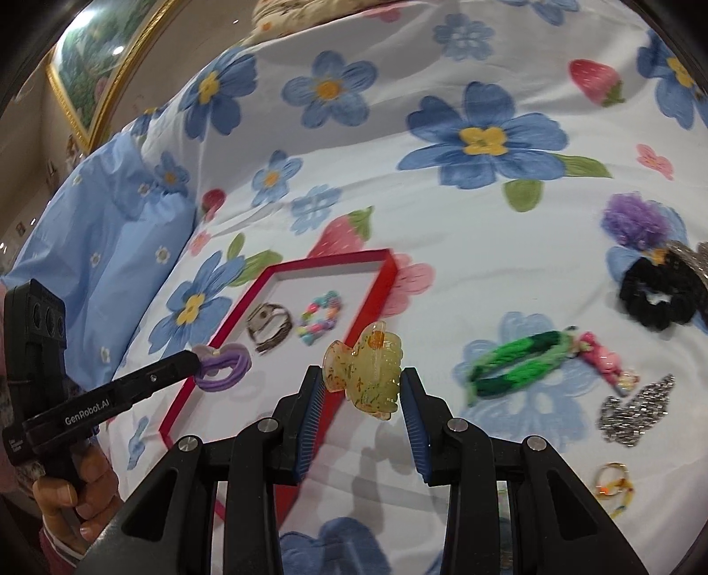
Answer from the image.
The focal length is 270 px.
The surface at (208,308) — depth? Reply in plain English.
The distance between the lens and the surface at (208,308) is 41.9 cm.

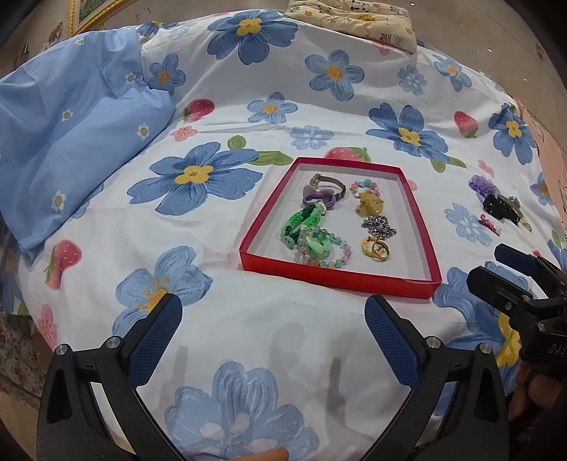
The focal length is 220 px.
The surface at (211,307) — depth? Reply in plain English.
The distance between the lens and the surface at (211,307) is 15.7 cm.

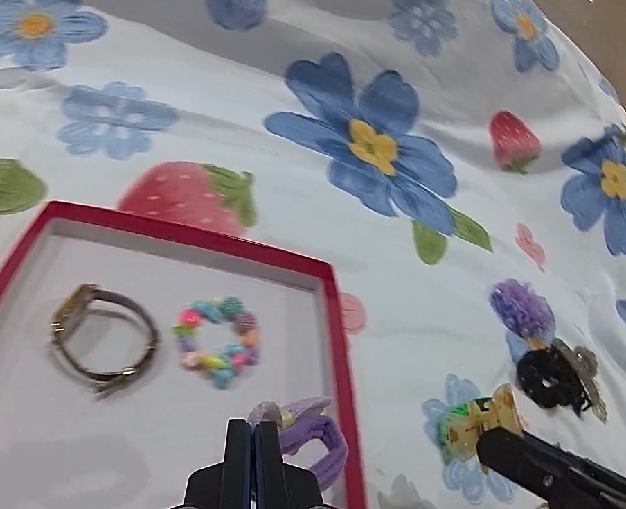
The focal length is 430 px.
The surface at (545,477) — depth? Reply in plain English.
The distance between the lens and the surface at (545,477) is 14.1 cm.

